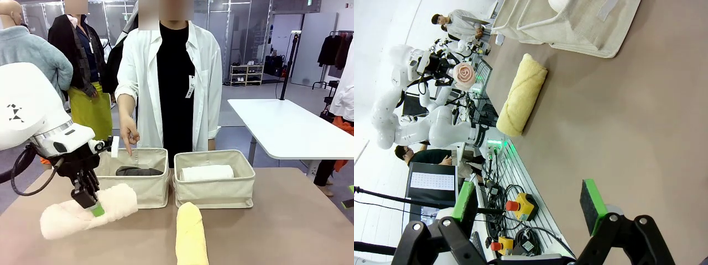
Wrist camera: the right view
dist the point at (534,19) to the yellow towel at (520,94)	21.6 cm.
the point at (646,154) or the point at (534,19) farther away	The point at (534,19).
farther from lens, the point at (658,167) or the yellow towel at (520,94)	The yellow towel at (520,94).
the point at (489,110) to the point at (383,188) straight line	200.2 cm.
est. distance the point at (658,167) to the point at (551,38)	33.1 cm.
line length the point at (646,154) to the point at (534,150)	30.8 cm.
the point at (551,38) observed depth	39.8 cm.
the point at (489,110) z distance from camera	224.4 cm.
